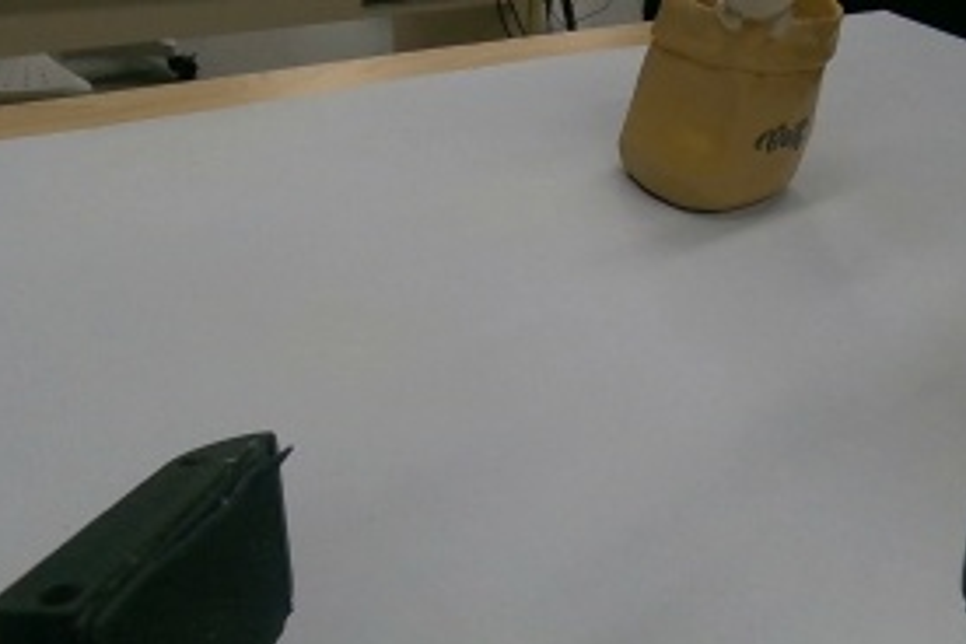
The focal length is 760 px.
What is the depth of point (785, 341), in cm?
26.5
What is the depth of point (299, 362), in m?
0.234
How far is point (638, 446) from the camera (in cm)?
22.1
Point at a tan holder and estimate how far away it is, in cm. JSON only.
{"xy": [719, 117], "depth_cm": 30.2}
